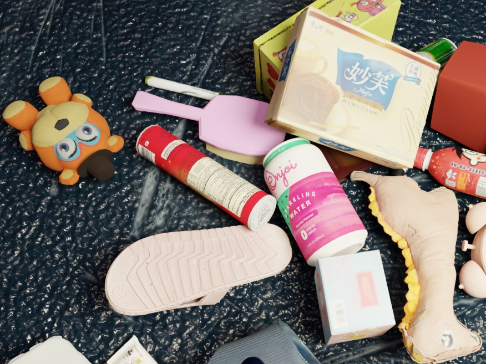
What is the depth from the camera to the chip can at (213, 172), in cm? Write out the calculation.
Opposite edges: (139, 136), (270, 218)
Real size parallel to the image plane ≈ 21.2 cm
Size in the image = sqrt((270 - 139)^2 + (218 - 136)^2) = 155 px
Focal length ≈ 510 px
Distance = focal length * real size / size in the image = 510 * 21.2 / 155 = 69.8 cm
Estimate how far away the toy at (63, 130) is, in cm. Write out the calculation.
Opposite edges: (39, 85), (112, 175)
Real size parallel to the image plane ≈ 16.3 cm
Size in the image = sqrt((112 - 39)^2 + (175 - 85)^2) = 116 px
Distance = focal length * real size / size in the image = 510 * 16.3 / 116 = 71.7 cm
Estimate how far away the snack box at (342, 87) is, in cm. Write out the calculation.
Opposite edges: (282, 64), (428, 114)
Real size parallel to the image plane ≈ 20.7 cm
Size in the image = sqrt((428 - 282)^2 + (114 - 64)^2) = 154 px
Distance = focal length * real size / size in the image = 510 * 20.7 / 154 = 68.6 cm
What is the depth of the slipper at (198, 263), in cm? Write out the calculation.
Opposite edges: (105, 281), (291, 252)
Real size parallel to the image plane ≈ 24.5 cm
Size in the image = sqrt((291 - 105)^2 + (281 - 252)^2) = 188 px
Distance = focal length * real size / size in the image = 510 * 24.5 / 188 = 66.5 cm
